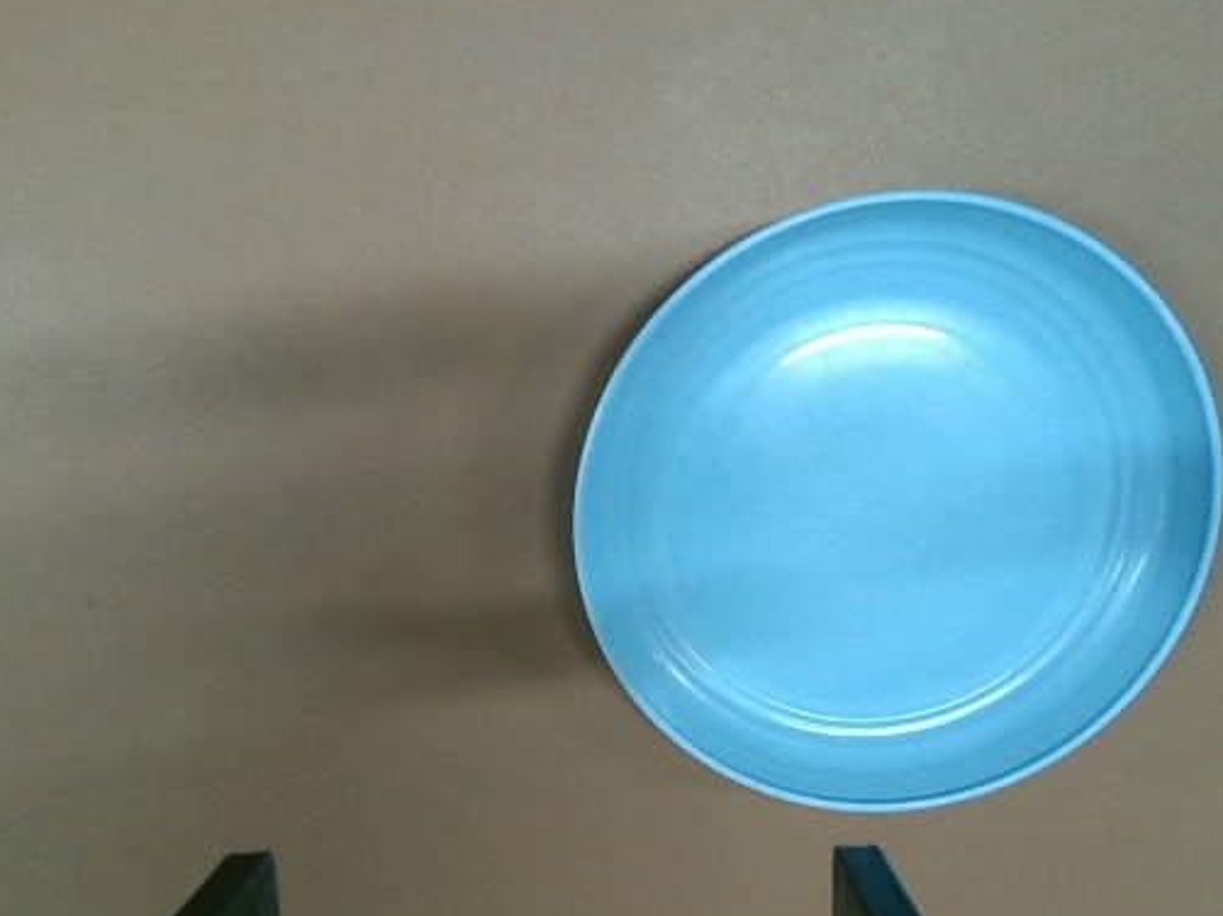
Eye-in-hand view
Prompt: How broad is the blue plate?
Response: Probably around 19.5 cm.

